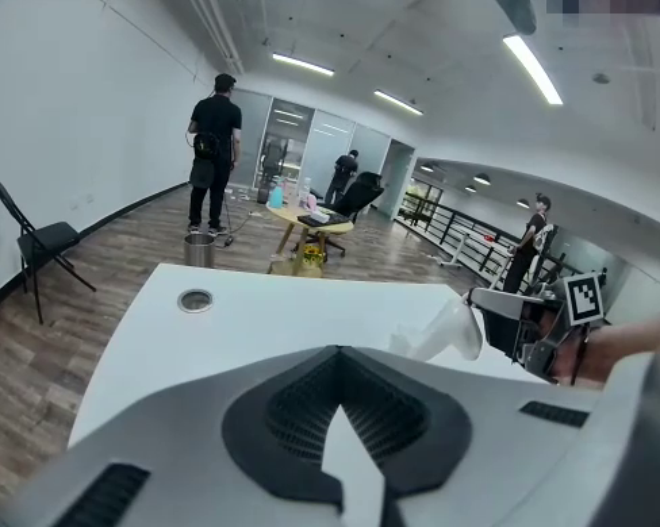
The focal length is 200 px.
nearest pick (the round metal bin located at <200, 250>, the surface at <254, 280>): surface at <254, 280>
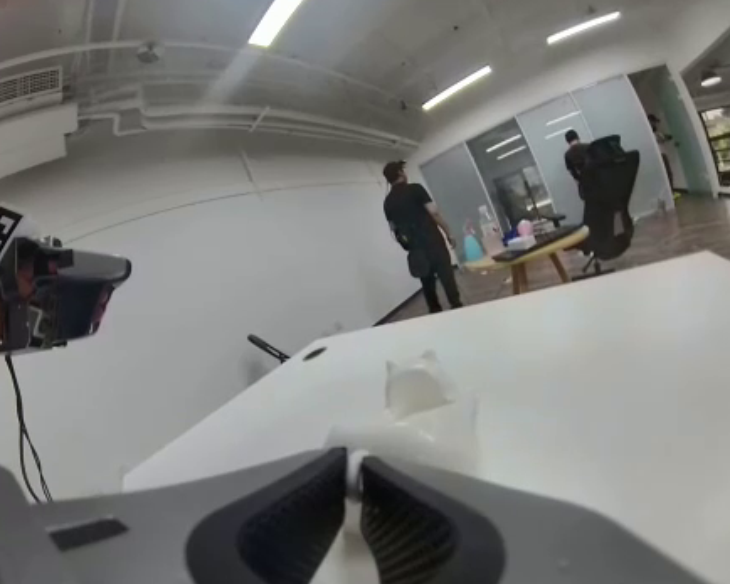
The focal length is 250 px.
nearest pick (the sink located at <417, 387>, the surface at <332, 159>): sink located at <417, 387>
